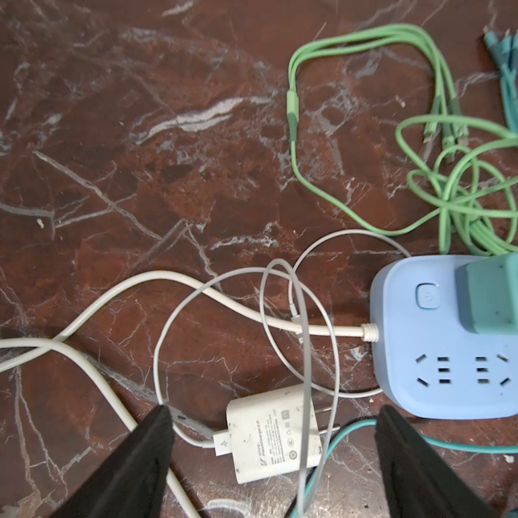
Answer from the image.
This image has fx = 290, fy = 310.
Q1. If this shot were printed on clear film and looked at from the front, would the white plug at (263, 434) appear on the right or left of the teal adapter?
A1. left

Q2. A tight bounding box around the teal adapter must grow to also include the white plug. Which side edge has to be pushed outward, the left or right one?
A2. left

